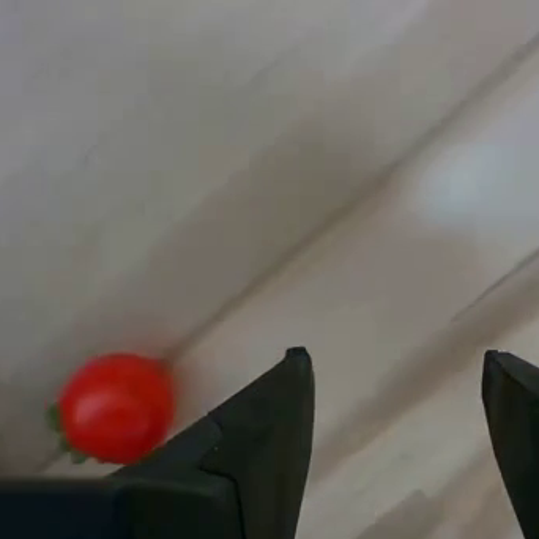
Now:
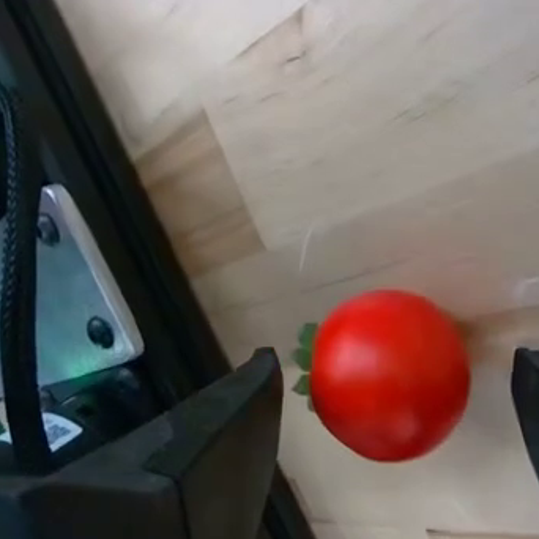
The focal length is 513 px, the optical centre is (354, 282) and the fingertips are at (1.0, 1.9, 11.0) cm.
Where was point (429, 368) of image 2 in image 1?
[145, 391]
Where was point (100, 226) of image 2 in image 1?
out of view
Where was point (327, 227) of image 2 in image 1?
[48, 341]
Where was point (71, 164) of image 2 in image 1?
out of view
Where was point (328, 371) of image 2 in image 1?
[77, 421]
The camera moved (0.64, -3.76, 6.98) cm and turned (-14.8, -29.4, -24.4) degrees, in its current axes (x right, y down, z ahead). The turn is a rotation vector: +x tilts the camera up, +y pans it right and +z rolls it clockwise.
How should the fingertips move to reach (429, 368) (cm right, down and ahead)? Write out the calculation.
In image 1: (145, 391)
Lens distortion: small
Corrected for the turn = (145, 391) rotated by (14.8, 29.4, 24.4) degrees = (417, 221)
Shift in y = 221 − 368 = -147 px
Pixels from centre = 221 − 282 = -61 px
Depth = (focal length × move down − pixels from centre × move ahead) / shift = (513 × (-3.76) − (-61) × 6.98) / (-147) = (-1928.88 − (-425.78)) / (-147) = -1503.1 / (-147) = 10.2 cm
Right of the camera = (x − centre x) × depth / focal length = (429 − 354) × 10.2 / 513 = 1.5 cm
Down from the camera = (y − centre y) × depth / focal length = (368 − 282) × 10.2 / 513 = 1.7 cm
From the fingertips = (right, down, depth) − fingertips = (1.5, 1.7, 10.2) − (1.0, 1.9, 11.0) = (0.5, -0.2, -0.8) cm
Is that point where the fingertips would close? yes
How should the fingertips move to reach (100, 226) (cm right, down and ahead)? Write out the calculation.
In image 1: out of view, so can't triangulate
Depth ≈ 13.2 cm
Right of the camera = (x − centre x) × depth / focal length = (100 − 354) × 13.2 / 513 = -6.5 cm
Down from the camera = (y − centre y) × depth / focal length = (226 − 282) × 13.2 / 513 = -1.4 cm
From the fingertips = (right, down, depth) − fingertips = (-6.5, -1.4, 13.2) − (1.0, 1.9, 11.0) = (-7.5, -3.3, 2.2) cm
Is that point where the fingertips would close? no
